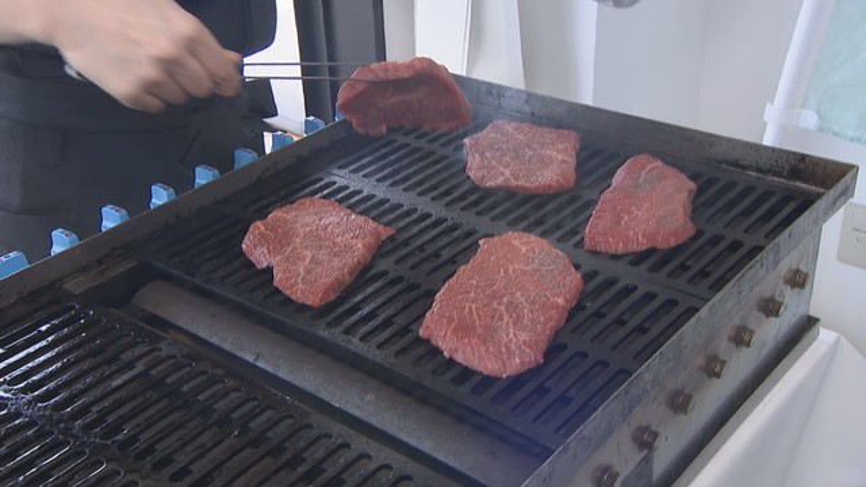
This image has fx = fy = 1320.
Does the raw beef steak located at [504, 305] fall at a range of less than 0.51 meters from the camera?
No

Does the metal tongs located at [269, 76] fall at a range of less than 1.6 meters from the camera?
Yes

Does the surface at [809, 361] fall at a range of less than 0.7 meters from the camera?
No

